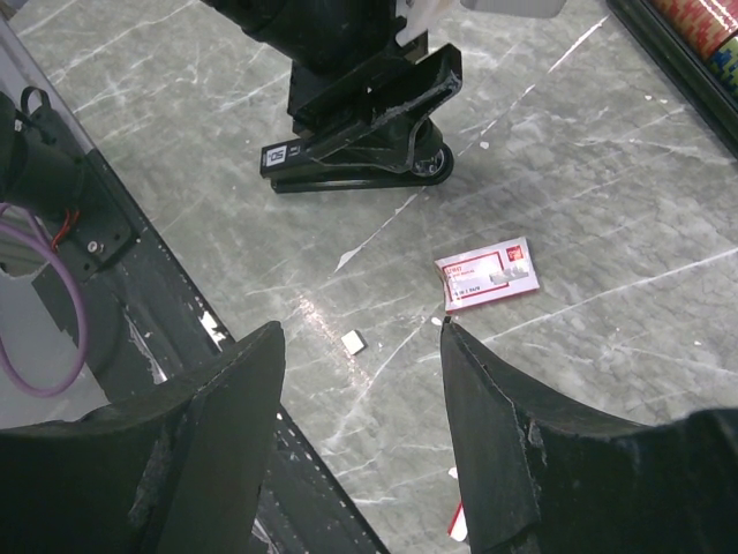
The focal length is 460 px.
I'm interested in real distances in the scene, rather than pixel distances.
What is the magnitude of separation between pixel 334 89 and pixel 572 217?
200mm

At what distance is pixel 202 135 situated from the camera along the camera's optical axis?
1.383ft

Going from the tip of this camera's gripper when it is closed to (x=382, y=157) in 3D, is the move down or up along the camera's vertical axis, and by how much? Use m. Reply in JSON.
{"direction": "up", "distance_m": 0.094}

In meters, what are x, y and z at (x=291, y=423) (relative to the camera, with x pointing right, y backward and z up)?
(-0.067, -0.349, -0.114)

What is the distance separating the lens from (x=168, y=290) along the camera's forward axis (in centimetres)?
39.7

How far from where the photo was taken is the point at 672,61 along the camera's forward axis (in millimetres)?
312

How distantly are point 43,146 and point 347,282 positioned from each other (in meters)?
0.30

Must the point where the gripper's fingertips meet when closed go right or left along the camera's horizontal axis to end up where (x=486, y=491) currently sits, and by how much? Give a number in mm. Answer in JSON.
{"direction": "right", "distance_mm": 26}

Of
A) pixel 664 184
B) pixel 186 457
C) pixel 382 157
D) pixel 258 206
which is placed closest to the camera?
pixel 186 457

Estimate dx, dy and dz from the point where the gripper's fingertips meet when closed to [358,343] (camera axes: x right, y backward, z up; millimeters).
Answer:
(-9, -195, -33)

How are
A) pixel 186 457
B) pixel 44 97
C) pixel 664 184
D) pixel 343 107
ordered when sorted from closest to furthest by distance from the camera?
1. pixel 186 457
2. pixel 343 107
3. pixel 664 184
4. pixel 44 97

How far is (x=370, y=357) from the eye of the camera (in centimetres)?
34.4

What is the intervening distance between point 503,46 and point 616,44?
0.276ft

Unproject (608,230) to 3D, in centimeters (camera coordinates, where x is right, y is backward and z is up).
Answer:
(16.4, -32.0, 3.2)

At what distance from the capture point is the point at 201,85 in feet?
1.42

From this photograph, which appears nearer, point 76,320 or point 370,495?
point 370,495

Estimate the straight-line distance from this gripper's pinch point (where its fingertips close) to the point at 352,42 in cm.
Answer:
13.7

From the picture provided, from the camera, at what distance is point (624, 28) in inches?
13.54

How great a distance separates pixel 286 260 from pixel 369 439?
6.15 inches

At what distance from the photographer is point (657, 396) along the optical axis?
0.29 m

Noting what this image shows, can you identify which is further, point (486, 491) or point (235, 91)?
point (235, 91)

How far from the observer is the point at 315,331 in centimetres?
35.8

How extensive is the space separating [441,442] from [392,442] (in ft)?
0.12

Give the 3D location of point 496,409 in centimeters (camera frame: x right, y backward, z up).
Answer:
(2.1, -7.9, -2.4)

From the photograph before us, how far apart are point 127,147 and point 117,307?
0.16 metres

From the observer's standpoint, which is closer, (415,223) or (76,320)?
(415,223)

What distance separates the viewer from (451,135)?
362 mm
